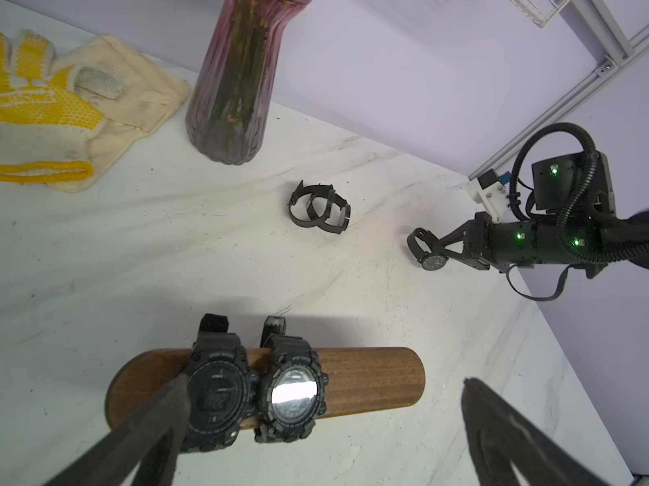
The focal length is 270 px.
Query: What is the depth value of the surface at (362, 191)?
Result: The surface at (362, 191) appears at a camera distance of 52.4 cm.
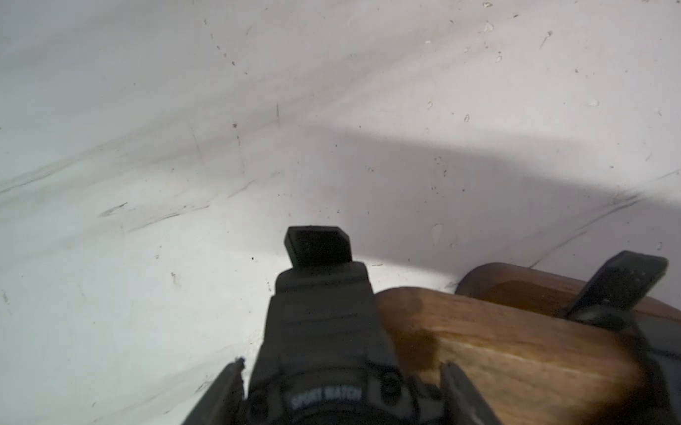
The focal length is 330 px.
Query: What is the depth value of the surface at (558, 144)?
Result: The surface at (558, 144) appears at a camera distance of 17.6 cm.
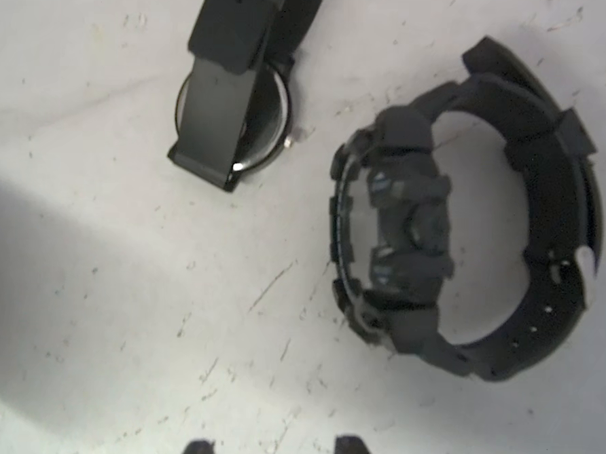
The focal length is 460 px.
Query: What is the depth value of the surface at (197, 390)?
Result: The surface at (197, 390) appears at a camera distance of 15.4 cm.
